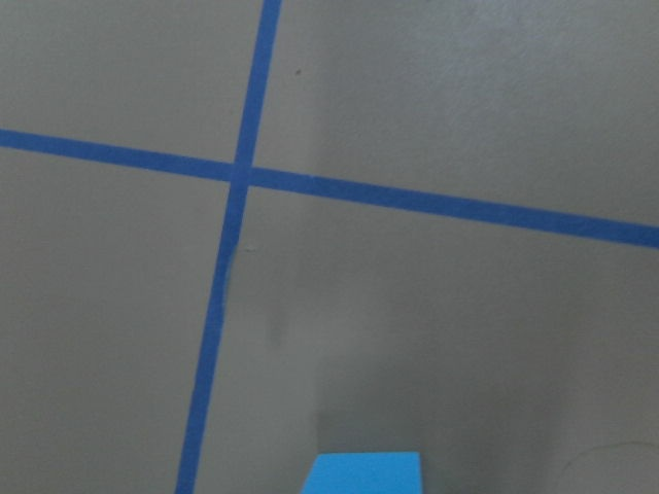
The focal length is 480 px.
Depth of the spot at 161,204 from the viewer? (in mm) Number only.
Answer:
248
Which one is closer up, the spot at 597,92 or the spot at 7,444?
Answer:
spot at 597,92
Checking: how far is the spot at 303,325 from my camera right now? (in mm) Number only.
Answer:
234
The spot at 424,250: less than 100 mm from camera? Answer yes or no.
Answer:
No.
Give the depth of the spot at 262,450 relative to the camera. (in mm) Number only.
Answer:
236
